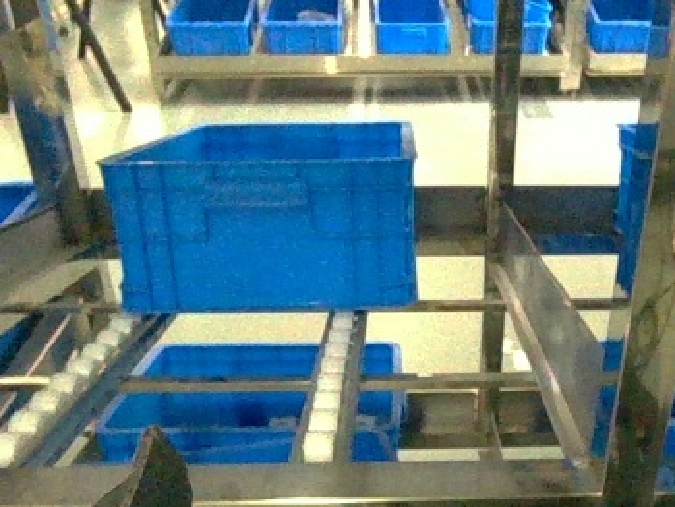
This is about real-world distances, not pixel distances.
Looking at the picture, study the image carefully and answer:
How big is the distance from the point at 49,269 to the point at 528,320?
2.171 ft

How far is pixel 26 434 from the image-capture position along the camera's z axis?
2.060ft

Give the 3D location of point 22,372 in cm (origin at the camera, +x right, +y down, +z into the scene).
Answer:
(-40.4, 15.7, 107.7)

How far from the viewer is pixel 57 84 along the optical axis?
113.2cm

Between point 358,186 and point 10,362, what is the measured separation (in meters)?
0.572

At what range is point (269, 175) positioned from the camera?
0.801m

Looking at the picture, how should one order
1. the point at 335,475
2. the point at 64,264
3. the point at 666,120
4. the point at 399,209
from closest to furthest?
the point at 666,120
the point at 335,475
the point at 399,209
the point at 64,264

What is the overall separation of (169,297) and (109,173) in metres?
0.137

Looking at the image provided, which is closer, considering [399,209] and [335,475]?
[335,475]

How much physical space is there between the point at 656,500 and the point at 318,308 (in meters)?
0.432

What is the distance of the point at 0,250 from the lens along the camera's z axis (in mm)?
1066

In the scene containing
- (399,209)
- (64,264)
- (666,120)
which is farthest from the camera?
(64,264)

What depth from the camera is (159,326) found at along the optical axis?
916 millimetres

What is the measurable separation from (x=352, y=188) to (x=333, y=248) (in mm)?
67

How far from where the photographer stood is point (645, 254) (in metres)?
0.417

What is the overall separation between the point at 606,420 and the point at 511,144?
0.698 metres

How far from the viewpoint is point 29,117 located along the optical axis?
1.169 m

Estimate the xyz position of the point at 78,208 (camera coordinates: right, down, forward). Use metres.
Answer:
(-0.377, -0.065, 1.231)

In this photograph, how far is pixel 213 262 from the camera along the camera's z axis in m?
0.832

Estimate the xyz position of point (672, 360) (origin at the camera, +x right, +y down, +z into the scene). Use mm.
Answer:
(202, 65, 447)

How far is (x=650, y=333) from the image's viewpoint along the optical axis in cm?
43.9

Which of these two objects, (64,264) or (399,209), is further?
(64,264)
